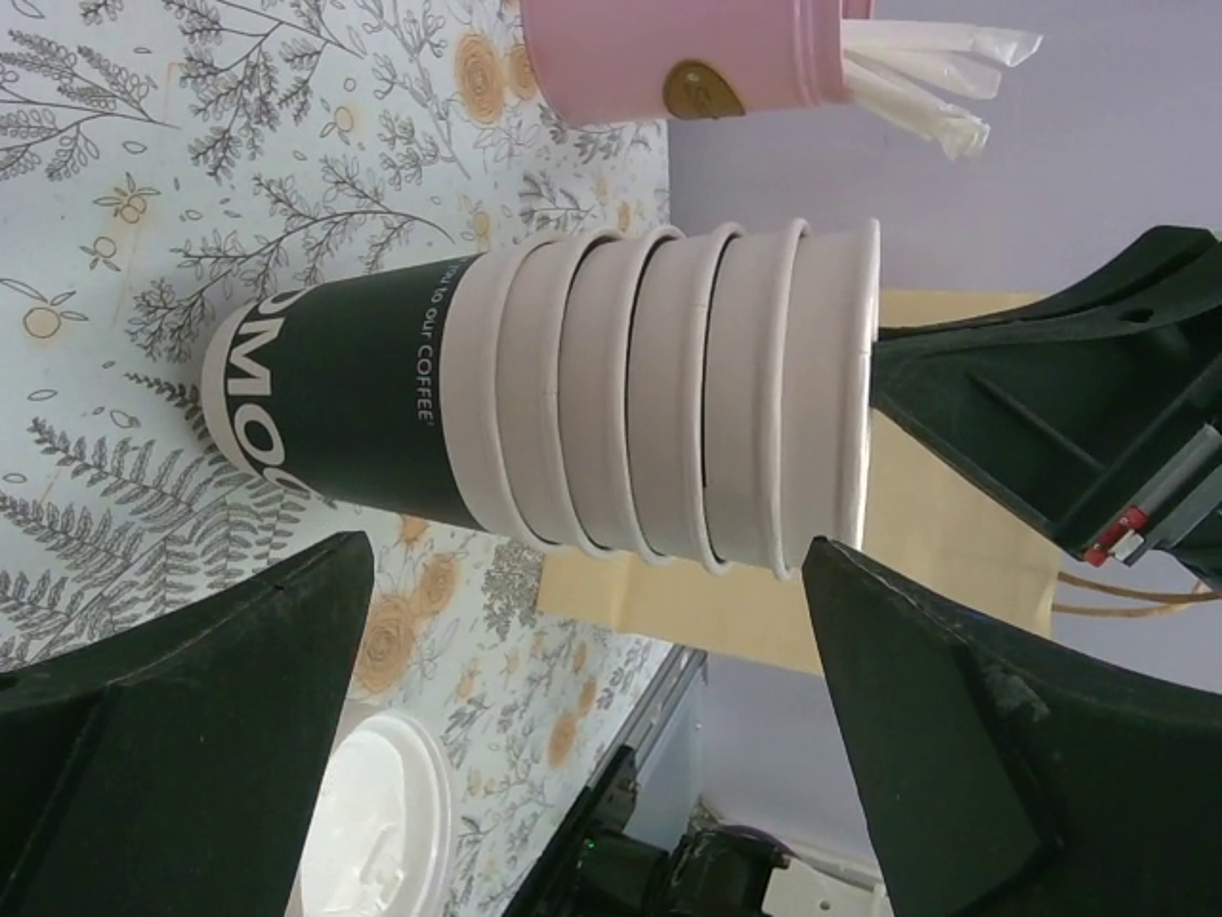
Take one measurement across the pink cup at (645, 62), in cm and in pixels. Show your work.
Real span ≈ 15.4 cm
Endpoints: (531, 62), (841, 62)
Apparent span = 841 - 531 = 310 px
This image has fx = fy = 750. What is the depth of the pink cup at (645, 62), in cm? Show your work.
Depth = focal length × real span / apparent span = 750 × 15.4 / 310 = 37.3 cm
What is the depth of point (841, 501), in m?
0.157
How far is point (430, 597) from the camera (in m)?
0.360
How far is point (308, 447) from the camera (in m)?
0.209
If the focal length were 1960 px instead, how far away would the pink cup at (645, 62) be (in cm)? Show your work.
Depth = focal length × real span / apparent span = 1960 × 15.4 / 310 = 97.4 cm
